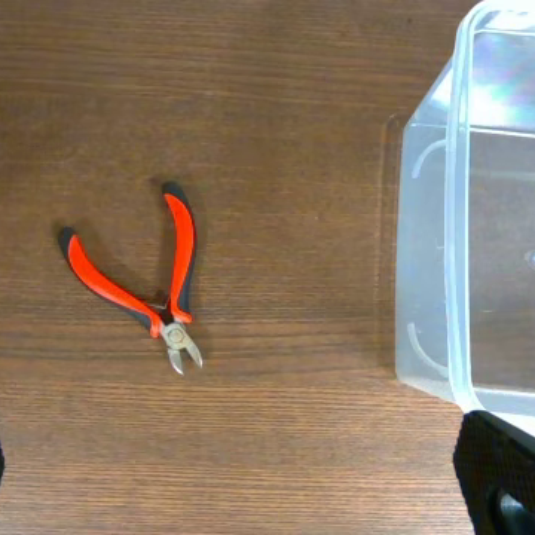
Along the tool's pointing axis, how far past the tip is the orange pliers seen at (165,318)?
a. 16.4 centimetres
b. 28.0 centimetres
a
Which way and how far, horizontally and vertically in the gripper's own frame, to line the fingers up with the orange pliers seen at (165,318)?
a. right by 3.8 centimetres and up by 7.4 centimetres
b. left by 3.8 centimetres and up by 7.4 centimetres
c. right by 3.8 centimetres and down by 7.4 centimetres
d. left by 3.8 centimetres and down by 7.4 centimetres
d
